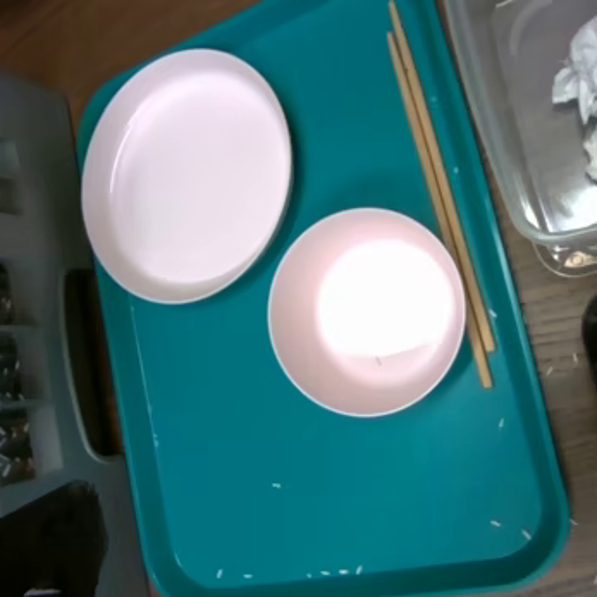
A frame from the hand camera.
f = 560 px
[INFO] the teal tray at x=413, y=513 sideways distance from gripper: right by 1.1 inches
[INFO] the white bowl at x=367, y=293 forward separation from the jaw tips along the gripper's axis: 10.4 inches
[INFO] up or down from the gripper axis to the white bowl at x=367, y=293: down
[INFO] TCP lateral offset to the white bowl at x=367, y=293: left by 0.1 inches
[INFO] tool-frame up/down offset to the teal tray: down by 7.6 inches
